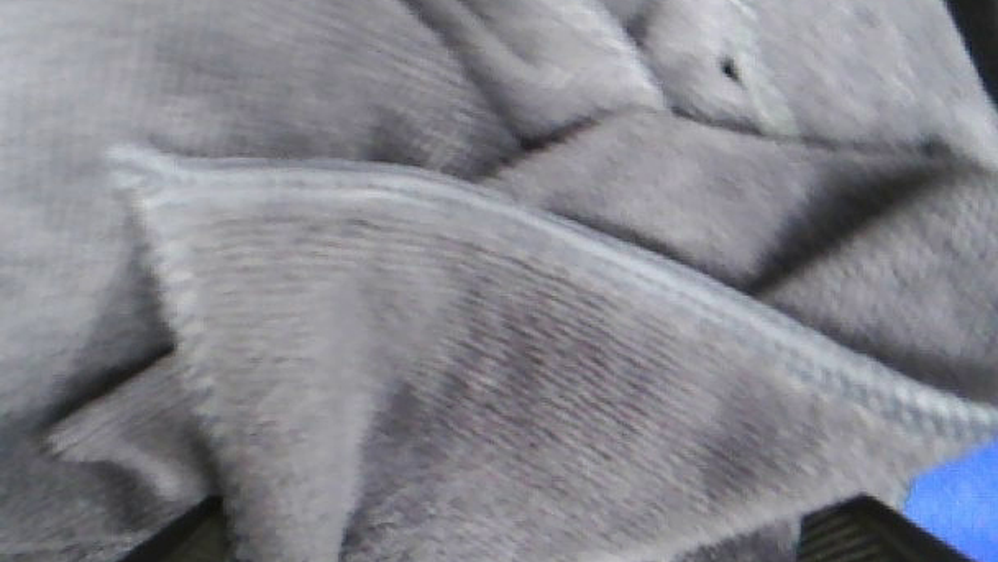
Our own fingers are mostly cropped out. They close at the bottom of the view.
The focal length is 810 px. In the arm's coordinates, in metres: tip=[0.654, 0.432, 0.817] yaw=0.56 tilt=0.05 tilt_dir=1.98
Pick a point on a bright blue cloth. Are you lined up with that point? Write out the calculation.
Bright blue cloth: at (985, 500)
Going straight down, the gripper lands at: (521, 547)
Offset right in the image ≈ 0.085 m
Offset up in the image ≈ -0.005 m (as if seen from straight overhead; perspective puts the point's pixel above the landing spot)
Image right, in the arm's axes = (cos(yaw), sin(yaw)) = (cos(0.56), sin(0.56)) = (0.847, 0.531)
Image up, in the arm's axes = (-sin(yaw), cos(yaw)) = (-0.531, 0.847)
Move = offset right × image right + offset up × image up = 0.085 × (0.847, 0.531) + (-0.005) × (-0.531, 0.847) = (0.075, 0.041) m
Goal = tip + move = (0.654, 0.432) + (0.075, 0.041) = (0.729, 0.473) m
Length of the move = √(0.075² + 0.041²) = 0.085 m
Lined up (within 0.02 m)? 0.085 ≥ 0.02, so no
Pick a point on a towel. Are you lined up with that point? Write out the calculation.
Towel: at (493, 386)
Going straight down, the gripper lands at: (521, 547)
Offset right in the image ≈ -0.004 m
Offset up in the image ≈ 0.027 m
Image right, in the arm's axes = (cos(yaw), sin(yaw)) = (cos(0.56), sin(0.56)) = (0.847, 0.531)
Image up, in the arm's axes = (-sin(yaw), cos(yaw)) = (-0.531, 0.847)
Move = offset right × image right + offset up × image up = -0.004 × (0.847, 0.531) + 0.027 × (-0.531, 0.847) = (-0.018, 0.021) m
Goal = tip + move = (0.654, 0.432) + (-0.018, 0.021) = (0.636, 0.453) m
Length of the move = √((-0.018)² + 0.021²) = 0.028 m
Lined up (within 0.02 m)? 0.028 ≥ 0.02, so no
